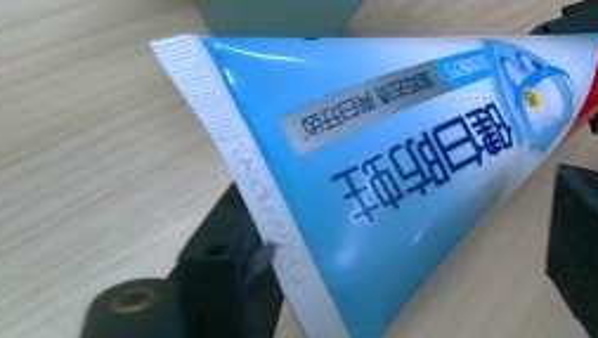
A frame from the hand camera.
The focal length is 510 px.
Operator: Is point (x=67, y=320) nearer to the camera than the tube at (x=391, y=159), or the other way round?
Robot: tube at (x=391, y=159)
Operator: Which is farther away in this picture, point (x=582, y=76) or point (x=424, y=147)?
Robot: point (x=582, y=76)
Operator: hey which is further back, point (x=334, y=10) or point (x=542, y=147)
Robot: point (x=334, y=10)
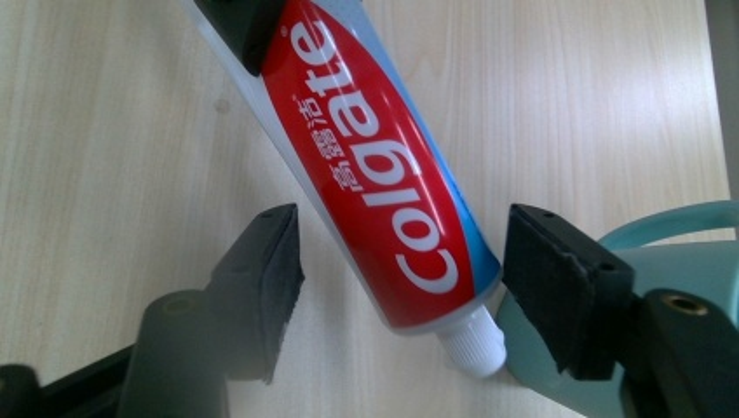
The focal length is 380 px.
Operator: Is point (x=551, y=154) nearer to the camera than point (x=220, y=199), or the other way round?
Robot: point (x=220, y=199)
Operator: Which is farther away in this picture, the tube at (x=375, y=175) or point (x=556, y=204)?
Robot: point (x=556, y=204)
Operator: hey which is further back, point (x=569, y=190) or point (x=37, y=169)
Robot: point (x=569, y=190)
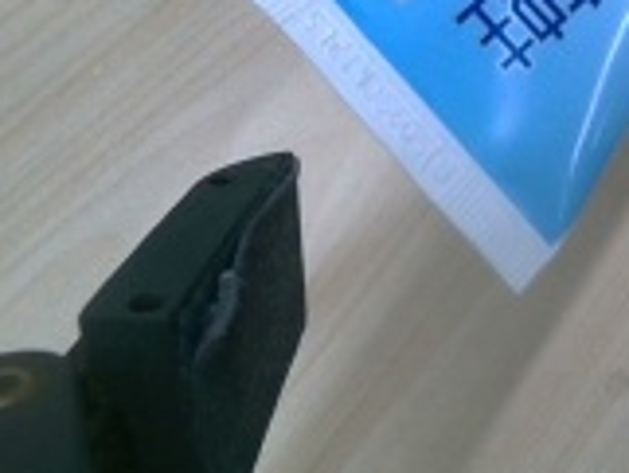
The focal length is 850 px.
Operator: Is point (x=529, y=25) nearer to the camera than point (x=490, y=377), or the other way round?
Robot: point (x=529, y=25)
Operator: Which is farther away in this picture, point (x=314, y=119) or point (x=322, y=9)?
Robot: point (x=314, y=119)
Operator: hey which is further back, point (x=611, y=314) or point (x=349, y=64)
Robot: point (x=611, y=314)
